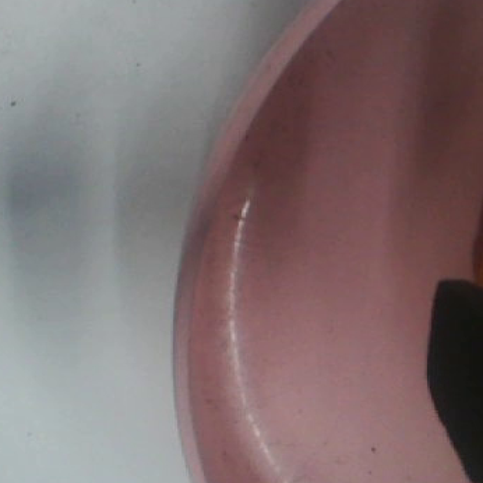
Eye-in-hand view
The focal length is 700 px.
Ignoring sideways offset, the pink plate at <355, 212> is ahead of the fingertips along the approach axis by 4.6 centimetres.
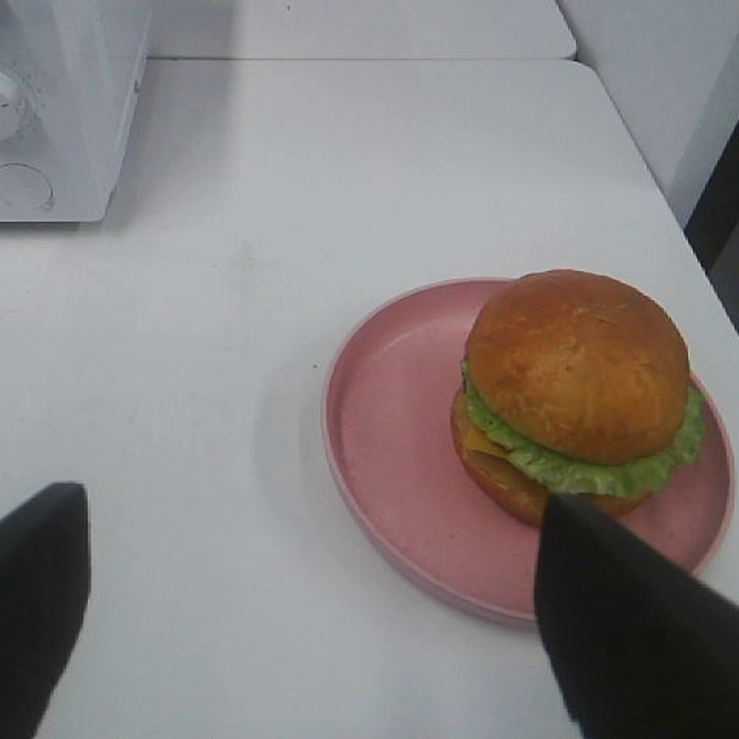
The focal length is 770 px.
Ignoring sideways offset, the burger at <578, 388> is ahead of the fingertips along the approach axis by 20.2 centimetres.
